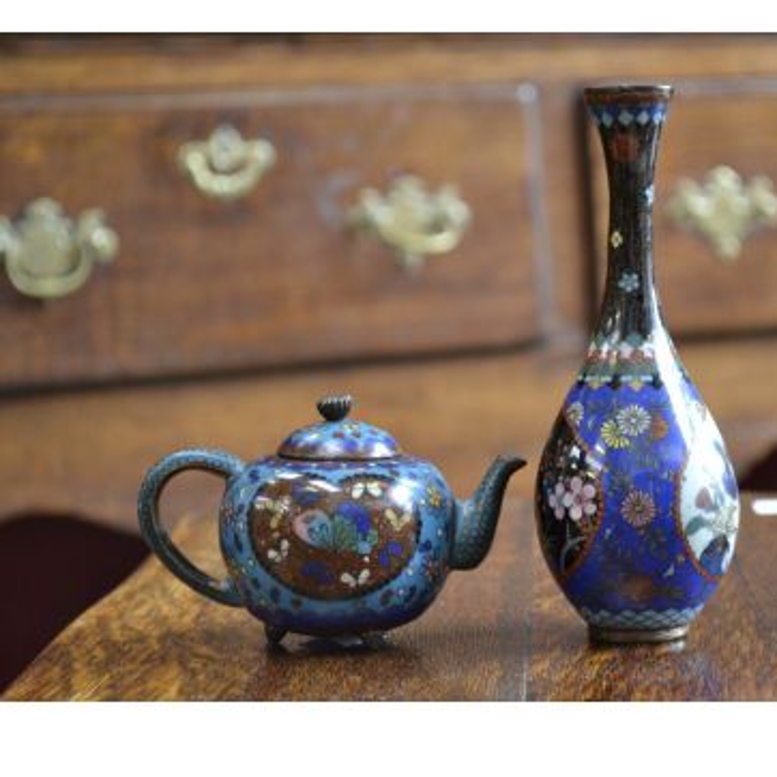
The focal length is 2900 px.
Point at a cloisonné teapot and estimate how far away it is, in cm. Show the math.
Position in the image: (331, 529)
Opposite edges: (142, 529), (494, 524)
Size in the image = sqrt((494 - 142)^2 + (529 - 524)^2) = 352 px
Real size: about 11.4 cm
Depth = focal length * real size / size in the image = 2900 * 11.4 / 352 = 93.9 cm
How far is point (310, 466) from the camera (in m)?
0.941
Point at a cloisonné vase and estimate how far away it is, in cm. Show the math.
Position in the image: (634, 430)
Opposite edges: (625, 86), (638, 640)
Size in the image = sqrt((638 - 625)^2 + (640 - 86)^2) = 554 px
Real size: about 17.9 cm
Depth = focal length * real size / size in the image = 2900 * 17.9 / 554 = 93.7 cm
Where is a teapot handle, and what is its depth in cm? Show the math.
Position in the image: (162, 535)
Opposite edges: (177, 453), (196, 591)
Size in the image = sqrt((196 - 177)^2 + (591 - 453)^2) = 139 px
Real size: about 4.6 cm
Depth = focal length * real size / size in the image = 2900 * 4.6 / 139 = 96.0 cm
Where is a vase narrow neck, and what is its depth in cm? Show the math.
Position in the image: (629, 204)
Opposite edges: (629, 89), (629, 338)
Size in the image = 338 - 89 = 249 px
Real size: about 8.1 cm
Depth = focal length * real size / size in the image = 2900 * 8.1 / 249 = 94.3 cm
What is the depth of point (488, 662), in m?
0.930
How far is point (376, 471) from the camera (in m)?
0.942
